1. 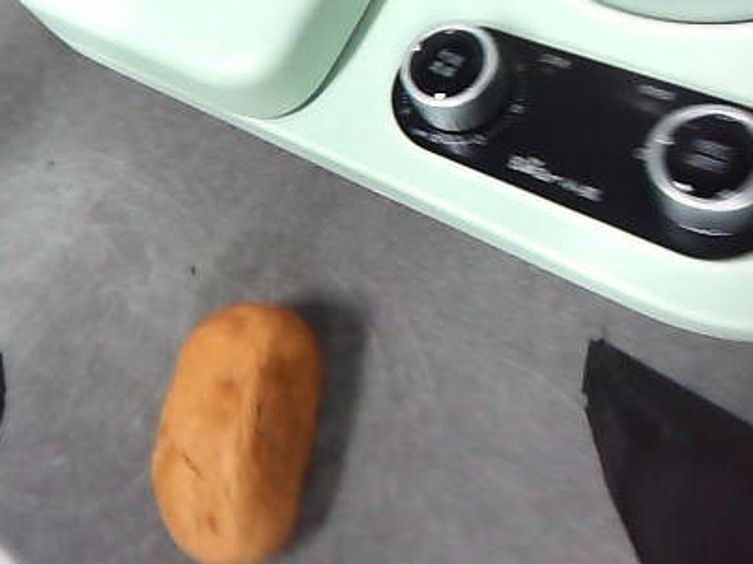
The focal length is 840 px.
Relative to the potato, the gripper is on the right.
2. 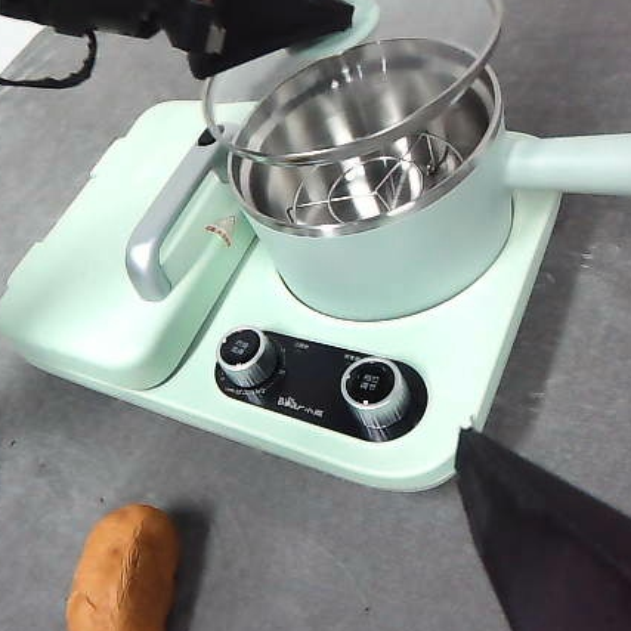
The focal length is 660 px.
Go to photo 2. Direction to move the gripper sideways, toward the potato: left.
